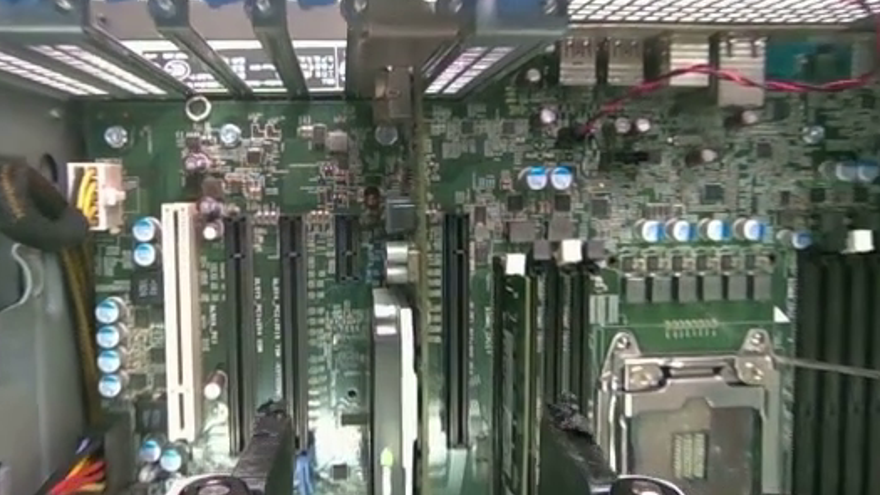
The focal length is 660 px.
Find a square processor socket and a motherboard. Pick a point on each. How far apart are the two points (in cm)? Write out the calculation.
Square processor socket: at (691, 422), depth: about 26.2 cm
Motherboard: at (538, 242), depth: about 24.0 cm
Difference across the image: about 9.9 cm
Depth difference = 26.2 - 24.0 = 2.2 cm
Distance = sqrt(difference across the image^2 + depth difference^2) = sqrt(9.9^2 + 2.2^2) = 10.1 cm
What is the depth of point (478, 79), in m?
0.210
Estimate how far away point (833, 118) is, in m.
0.263
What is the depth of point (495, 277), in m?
0.256
